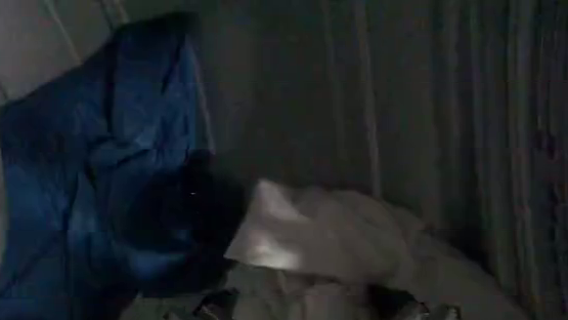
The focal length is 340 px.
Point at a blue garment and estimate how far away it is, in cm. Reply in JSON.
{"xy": [89, 206], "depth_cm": 31.4}
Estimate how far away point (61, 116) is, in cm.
31.6
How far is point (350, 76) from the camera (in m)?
0.24
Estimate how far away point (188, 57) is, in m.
0.27
